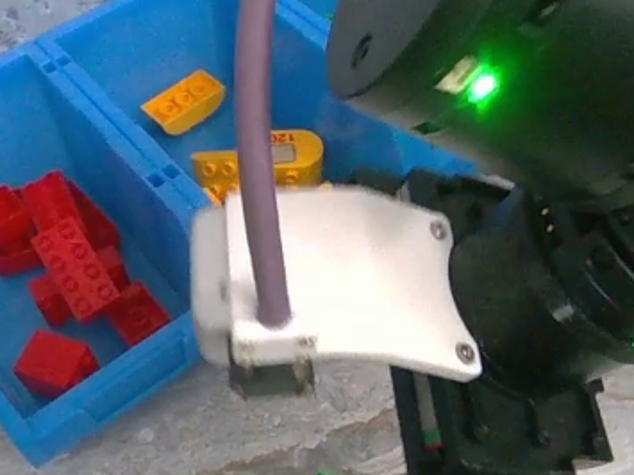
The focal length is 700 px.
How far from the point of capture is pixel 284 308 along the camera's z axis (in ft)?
0.573

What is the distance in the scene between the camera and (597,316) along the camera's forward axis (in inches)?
7.11

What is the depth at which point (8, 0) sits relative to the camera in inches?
22.91

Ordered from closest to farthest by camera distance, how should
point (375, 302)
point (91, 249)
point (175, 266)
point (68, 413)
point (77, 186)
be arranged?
1. point (375, 302)
2. point (68, 413)
3. point (175, 266)
4. point (91, 249)
5. point (77, 186)

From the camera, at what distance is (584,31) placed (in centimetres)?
12.3

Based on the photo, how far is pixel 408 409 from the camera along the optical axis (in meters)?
0.206

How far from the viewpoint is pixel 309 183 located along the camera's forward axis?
52.8 centimetres

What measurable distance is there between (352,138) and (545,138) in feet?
1.207

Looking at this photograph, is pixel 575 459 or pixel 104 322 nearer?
pixel 575 459

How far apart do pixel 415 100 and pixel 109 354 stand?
0.374 metres

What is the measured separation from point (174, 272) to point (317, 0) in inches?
11.53

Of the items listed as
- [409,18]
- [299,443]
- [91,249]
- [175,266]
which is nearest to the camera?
[409,18]

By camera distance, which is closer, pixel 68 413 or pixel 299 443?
pixel 68 413

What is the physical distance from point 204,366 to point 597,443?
0.289 meters

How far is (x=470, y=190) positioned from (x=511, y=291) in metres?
0.065

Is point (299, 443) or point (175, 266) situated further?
point (175, 266)

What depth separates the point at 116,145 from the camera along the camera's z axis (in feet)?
1.381

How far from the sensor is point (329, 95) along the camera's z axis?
0.497 m

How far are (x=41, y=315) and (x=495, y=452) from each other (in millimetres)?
367

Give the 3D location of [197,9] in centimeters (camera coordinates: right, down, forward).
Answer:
(-9.4, -17.6, 55.1)

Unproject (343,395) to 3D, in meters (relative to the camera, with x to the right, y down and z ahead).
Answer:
(0.017, 0.101, 0.443)

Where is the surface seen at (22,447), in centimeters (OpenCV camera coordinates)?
(-16.3, 11.6, 36.5)

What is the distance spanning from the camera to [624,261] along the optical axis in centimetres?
17.2
